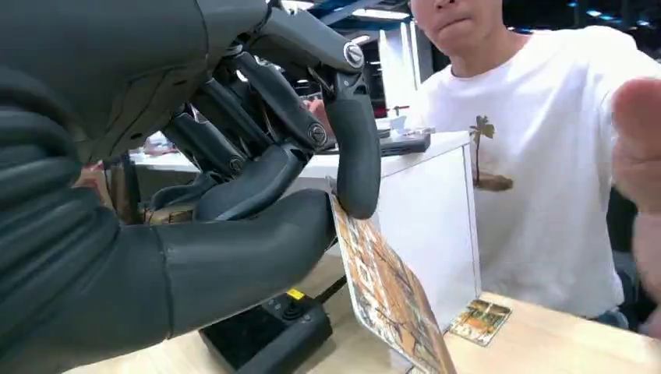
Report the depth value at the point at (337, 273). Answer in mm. 684
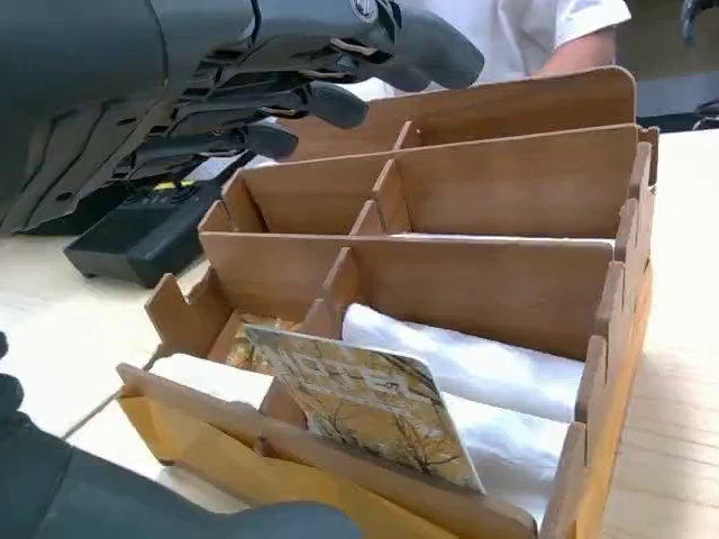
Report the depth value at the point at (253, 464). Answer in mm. 191
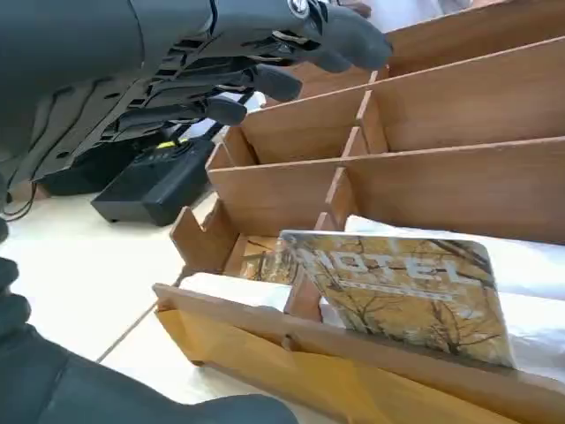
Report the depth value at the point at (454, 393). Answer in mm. 118
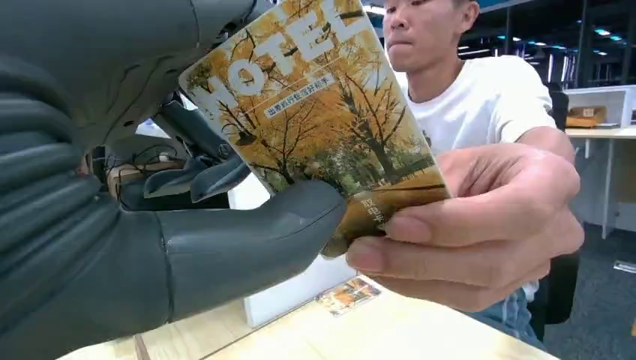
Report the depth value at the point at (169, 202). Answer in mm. 816
